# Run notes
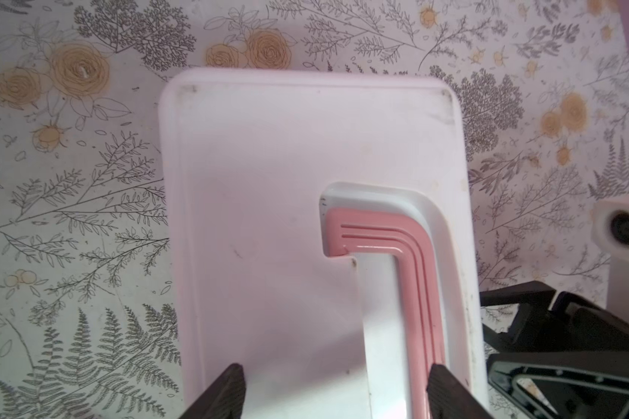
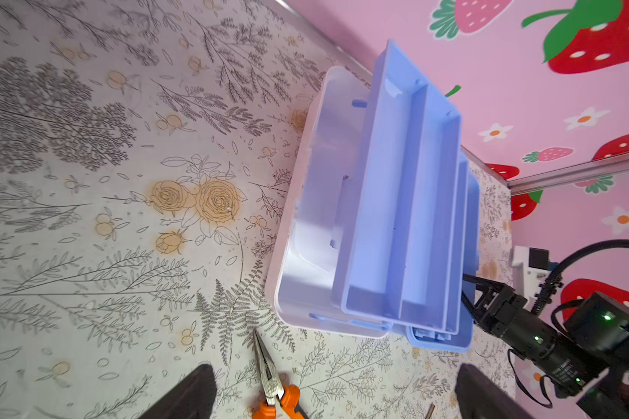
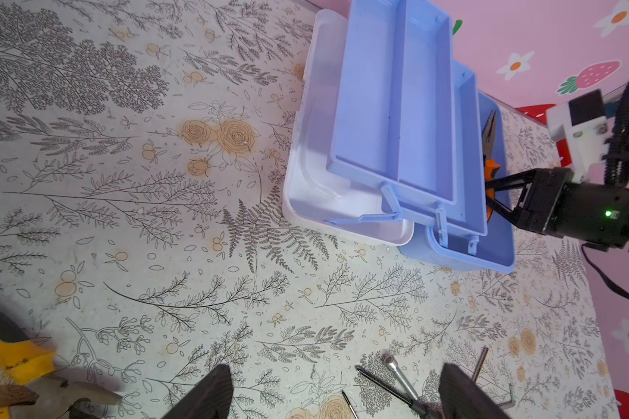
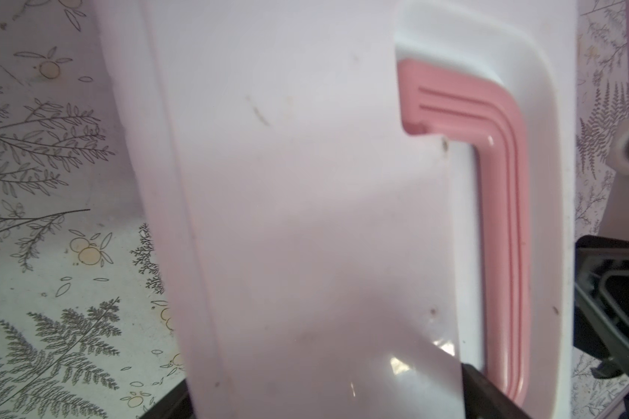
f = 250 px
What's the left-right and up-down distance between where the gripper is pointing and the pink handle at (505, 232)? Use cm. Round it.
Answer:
Right by 6 cm / up by 5 cm.
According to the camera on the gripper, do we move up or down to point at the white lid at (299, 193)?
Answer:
Up.
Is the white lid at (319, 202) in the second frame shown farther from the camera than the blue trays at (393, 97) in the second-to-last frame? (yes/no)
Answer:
Yes.
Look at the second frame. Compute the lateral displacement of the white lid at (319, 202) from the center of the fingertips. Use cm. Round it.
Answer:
Left by 2 cm.
